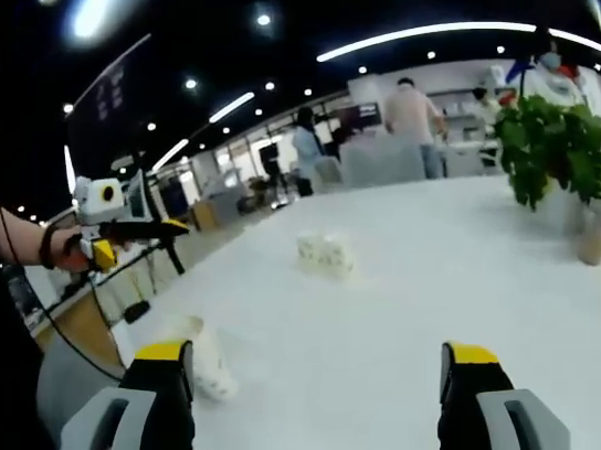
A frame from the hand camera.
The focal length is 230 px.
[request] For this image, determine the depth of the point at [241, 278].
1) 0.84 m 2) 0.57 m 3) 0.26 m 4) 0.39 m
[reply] 2
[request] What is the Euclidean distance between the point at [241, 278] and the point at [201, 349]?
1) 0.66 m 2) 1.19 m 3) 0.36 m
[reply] 3
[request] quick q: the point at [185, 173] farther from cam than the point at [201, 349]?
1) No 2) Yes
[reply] 2
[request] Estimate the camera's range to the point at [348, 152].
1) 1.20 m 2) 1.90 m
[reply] 1
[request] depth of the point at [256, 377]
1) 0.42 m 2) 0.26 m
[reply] 2
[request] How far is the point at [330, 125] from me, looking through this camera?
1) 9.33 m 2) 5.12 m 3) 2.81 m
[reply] 2
